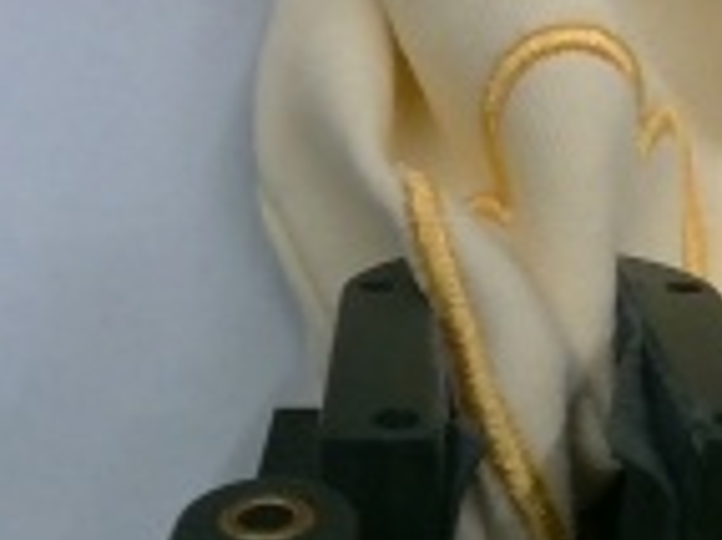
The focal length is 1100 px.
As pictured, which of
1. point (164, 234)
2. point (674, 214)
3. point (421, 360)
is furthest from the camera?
point (164, 234)

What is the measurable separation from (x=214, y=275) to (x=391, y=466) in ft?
0.18

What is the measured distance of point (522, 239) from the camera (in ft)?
0.33

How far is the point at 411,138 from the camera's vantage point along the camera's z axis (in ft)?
0.36

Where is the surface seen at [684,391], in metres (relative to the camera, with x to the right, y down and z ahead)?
(0.024, 0.009, 0.078)

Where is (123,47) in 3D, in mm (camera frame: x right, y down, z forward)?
(-29, -27, 144)

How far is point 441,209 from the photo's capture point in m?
0.10

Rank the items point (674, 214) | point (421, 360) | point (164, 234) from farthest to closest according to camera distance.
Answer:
1. point (164, 234)
2. point (674, 214)
3. point (421, 360)

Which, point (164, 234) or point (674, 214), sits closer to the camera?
point (674, 214)

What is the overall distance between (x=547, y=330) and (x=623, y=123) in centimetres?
2.2

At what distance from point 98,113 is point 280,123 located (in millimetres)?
34

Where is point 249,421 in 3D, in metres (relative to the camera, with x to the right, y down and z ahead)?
(-0.011, 0.016, 0.116)

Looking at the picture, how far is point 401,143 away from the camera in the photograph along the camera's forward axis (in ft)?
0.36

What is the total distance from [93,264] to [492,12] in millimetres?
53

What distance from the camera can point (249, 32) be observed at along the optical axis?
14.5cm

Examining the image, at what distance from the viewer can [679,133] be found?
113mm

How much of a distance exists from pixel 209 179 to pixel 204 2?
2.8 cm

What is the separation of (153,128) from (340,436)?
71 mm

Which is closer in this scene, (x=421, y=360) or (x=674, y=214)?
(x=421, y=360)

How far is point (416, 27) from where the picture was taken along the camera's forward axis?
0.358 ft

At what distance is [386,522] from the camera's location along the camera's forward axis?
7.5cm

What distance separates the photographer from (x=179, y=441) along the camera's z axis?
0.375 feet
